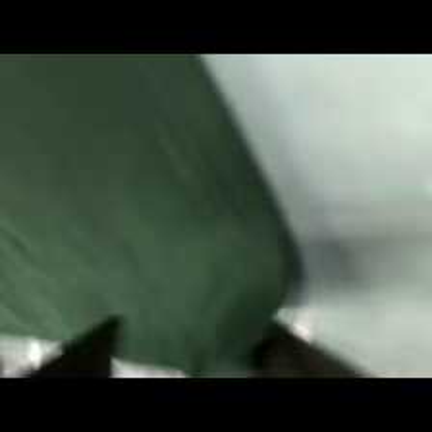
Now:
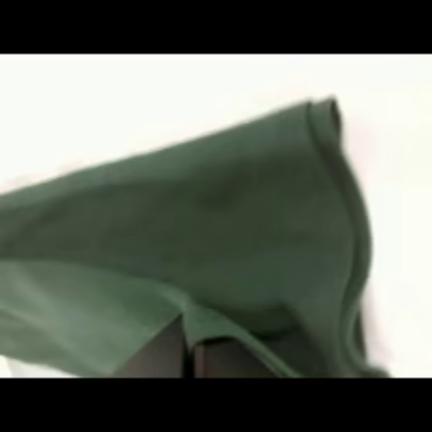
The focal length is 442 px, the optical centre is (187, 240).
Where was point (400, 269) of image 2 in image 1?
out of view
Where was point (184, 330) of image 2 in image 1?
on the gripper
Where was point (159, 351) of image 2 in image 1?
on the gripper
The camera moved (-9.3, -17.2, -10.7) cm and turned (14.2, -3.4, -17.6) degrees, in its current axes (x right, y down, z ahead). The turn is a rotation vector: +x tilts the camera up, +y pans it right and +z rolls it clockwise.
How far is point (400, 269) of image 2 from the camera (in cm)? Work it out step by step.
In image 1: out of view, so can't triangulate
Depth by eye ≈ 20.1 cm
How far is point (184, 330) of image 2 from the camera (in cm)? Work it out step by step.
In image 1: it moves with the camera, so can't triangulate
Depth by eye ≈ 17.6 cm
